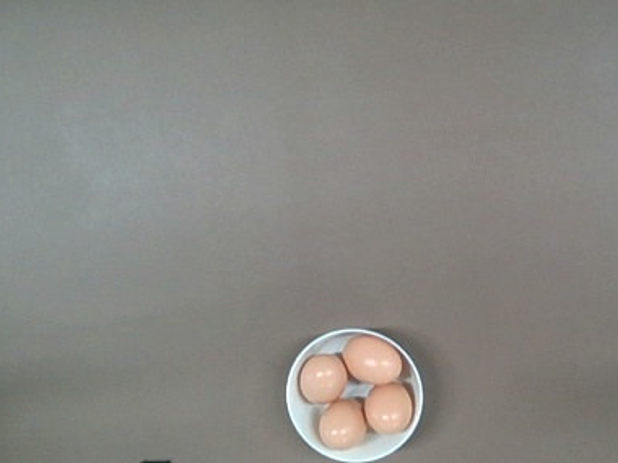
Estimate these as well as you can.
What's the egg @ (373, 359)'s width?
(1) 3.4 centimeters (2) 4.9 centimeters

2

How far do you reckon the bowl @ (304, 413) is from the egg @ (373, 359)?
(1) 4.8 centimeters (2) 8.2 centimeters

2

